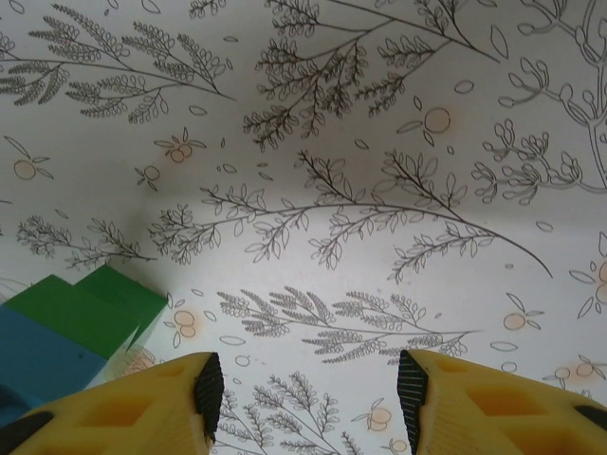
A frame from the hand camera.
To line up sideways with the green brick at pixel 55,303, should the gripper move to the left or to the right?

Left

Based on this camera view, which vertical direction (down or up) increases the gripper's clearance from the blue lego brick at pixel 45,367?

Up

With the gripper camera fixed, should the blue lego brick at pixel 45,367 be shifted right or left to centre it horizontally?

Right

